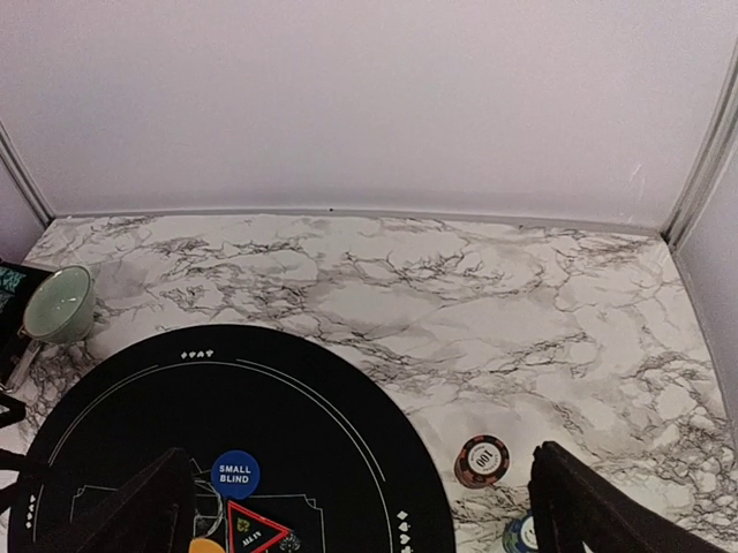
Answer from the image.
- What's the depth to the spot at <96, 259> (centimetres)?
- ~55.2 centimetres
- Which one is more in the foreground, the spot at <309, 251> or the spot at <340, 340>?
- The spot at <340, 340>
- The spot at <145, 270> — depth (centimetres)?
- ~52.3 centimetres
